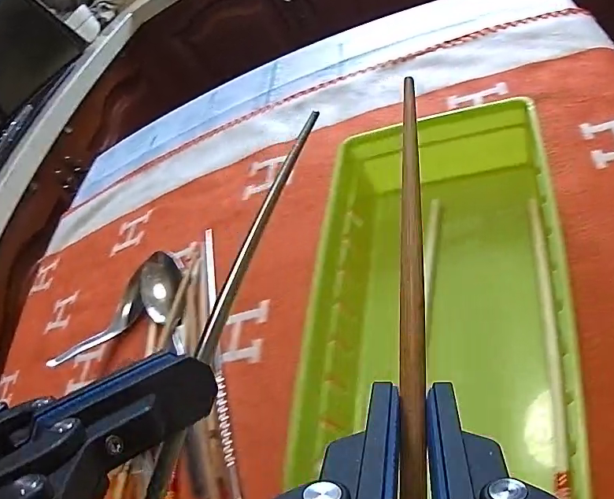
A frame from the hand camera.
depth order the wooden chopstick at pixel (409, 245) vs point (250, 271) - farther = point (250, 271)
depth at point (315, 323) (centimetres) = 22.2
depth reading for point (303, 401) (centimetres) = 20.0
